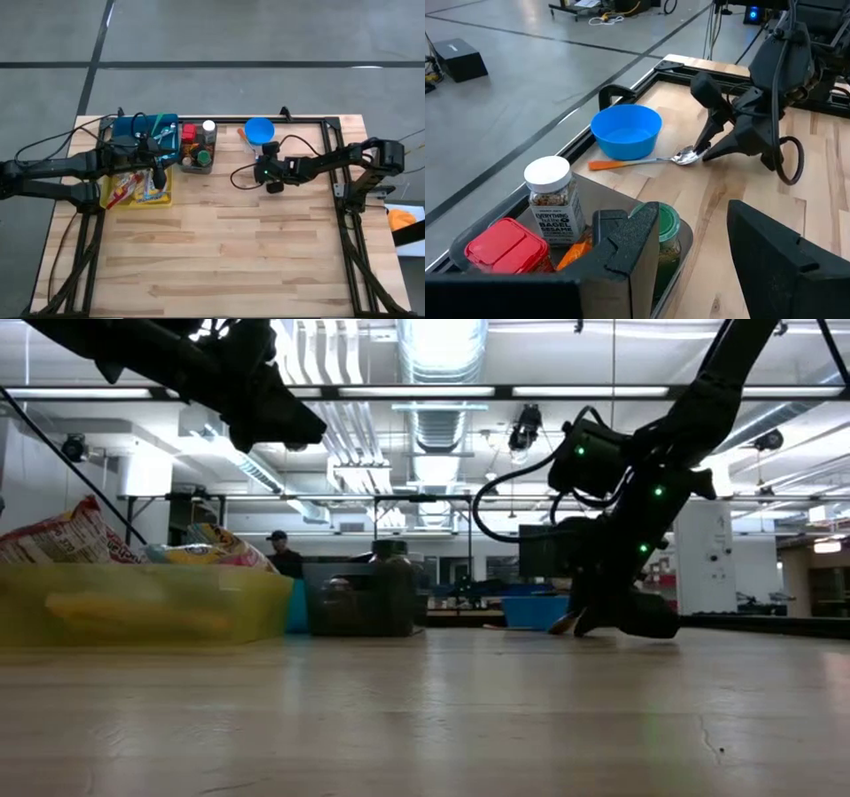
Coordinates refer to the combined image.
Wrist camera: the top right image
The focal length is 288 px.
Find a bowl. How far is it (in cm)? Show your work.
Pixel: (627, 129)
Opposite edges: (592, 132), (658, 132)
Apparent size = 658 - 592 = 66 px
Actual size ~ 11.3 cm
Depth = focal length * actual size / apparent size = 288 * 11.3 / 66 = 49.3 cm
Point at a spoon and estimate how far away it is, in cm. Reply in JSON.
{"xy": [687, 158], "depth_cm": 47.4}
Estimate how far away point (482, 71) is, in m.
2.79
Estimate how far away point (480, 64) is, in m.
2.75
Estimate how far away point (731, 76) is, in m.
0.71
